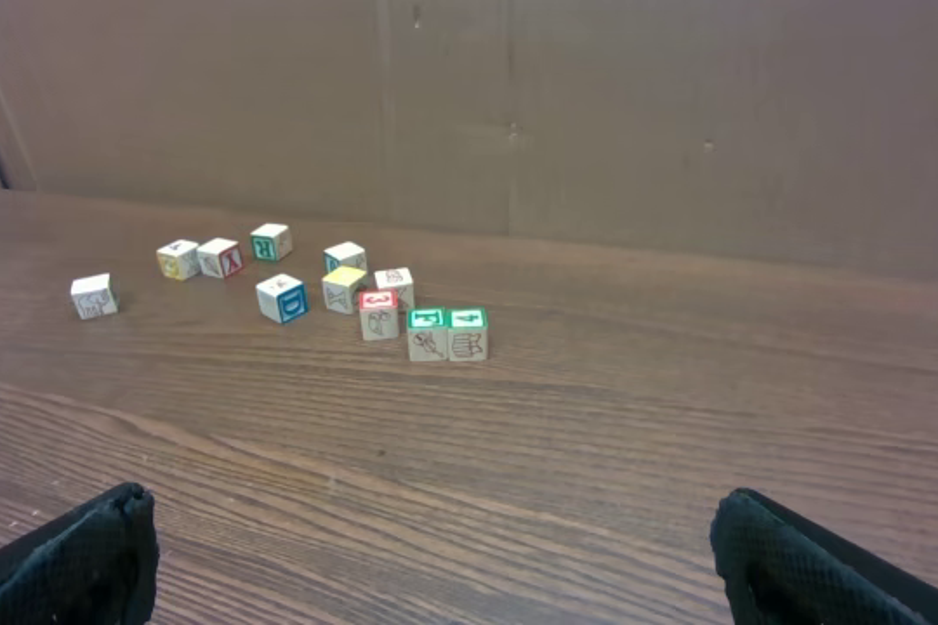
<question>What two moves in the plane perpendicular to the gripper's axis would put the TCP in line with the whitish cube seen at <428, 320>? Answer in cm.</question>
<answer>1.8 centimeters to the left, 11.4 centimeters down</answer>
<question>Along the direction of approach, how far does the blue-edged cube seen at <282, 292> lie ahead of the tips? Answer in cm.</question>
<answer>37.3 centimeters</answer>
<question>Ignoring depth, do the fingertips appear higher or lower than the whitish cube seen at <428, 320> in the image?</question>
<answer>lower</answer>
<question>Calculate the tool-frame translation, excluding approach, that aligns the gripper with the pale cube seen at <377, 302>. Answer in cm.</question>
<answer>6.0 centimeters to the left, 11.4 centimeters down</answer>
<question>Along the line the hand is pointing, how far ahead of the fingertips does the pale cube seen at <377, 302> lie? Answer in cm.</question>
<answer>34.6 centimeters</answer>
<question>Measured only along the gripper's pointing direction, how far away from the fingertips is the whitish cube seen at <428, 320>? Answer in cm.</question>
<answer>31.6 centimeters</answer>
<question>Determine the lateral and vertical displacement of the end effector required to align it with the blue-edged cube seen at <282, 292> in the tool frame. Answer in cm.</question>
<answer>14.5 centimeters to the left, 11.6 centimeters down</answer>
